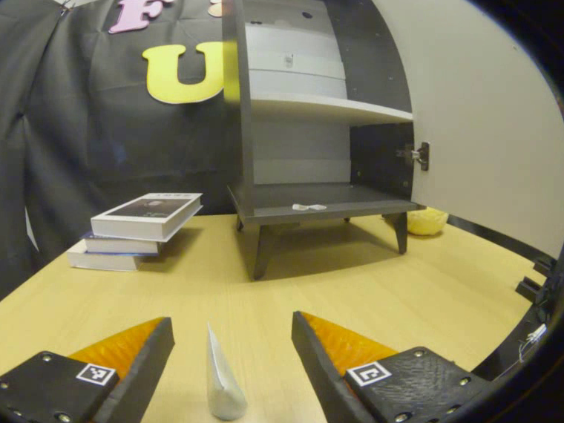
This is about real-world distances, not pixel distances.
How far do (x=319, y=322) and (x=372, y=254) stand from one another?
1.530ft

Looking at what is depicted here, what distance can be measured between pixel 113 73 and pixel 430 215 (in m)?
1.217

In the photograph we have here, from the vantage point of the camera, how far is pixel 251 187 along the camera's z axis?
1.205ft

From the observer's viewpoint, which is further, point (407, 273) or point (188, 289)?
point (407, 273)

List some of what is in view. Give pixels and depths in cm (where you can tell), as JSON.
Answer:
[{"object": "wooden table", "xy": [366, 295], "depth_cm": 39.3}, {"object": "dark cabinet", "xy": [311, 105], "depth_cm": 38.1}, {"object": "cabinet leg", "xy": [401, 231], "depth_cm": 52.5}, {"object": "small white scrap", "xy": [305, 208], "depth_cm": 42.2}, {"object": "small pale tube", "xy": [221, 380]}]

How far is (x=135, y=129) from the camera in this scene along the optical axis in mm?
668

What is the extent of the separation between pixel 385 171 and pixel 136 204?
639 mm

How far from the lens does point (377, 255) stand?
54.5 centimetres

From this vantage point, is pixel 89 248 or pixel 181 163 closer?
pixel 89 248

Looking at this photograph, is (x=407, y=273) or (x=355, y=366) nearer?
(x=355, y=366)

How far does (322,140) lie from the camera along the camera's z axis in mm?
673

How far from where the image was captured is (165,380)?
0.186m

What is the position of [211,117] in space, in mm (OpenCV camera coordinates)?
(-234, -376, 743)

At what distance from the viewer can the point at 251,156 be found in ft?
1.155

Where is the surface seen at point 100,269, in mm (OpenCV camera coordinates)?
(-386, 147, 390)

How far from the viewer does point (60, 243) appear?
2.047ft

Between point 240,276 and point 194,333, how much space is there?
0.181m

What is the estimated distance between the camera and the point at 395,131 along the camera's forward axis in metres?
0.513
